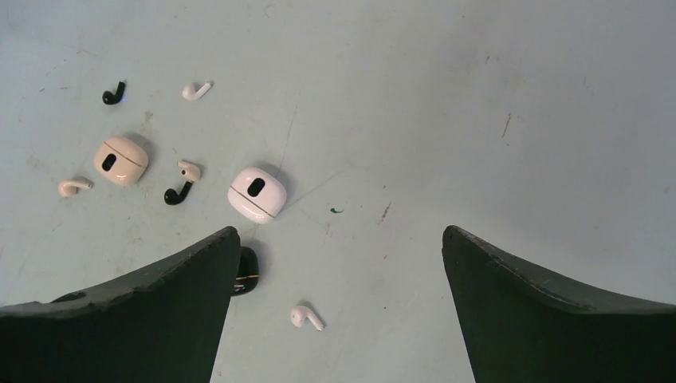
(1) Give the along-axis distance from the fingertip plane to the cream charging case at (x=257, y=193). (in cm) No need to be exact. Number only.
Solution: 12
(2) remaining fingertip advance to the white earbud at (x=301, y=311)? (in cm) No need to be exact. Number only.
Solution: 3
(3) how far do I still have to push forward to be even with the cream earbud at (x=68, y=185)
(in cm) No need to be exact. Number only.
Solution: 15
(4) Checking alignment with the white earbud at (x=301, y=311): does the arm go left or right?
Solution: left
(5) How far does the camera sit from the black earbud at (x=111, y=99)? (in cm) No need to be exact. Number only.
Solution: 38
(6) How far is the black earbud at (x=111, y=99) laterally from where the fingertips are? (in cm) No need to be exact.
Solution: left: 26
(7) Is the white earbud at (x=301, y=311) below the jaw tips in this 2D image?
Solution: yes
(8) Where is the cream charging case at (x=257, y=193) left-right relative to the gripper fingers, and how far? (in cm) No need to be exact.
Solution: left: 8
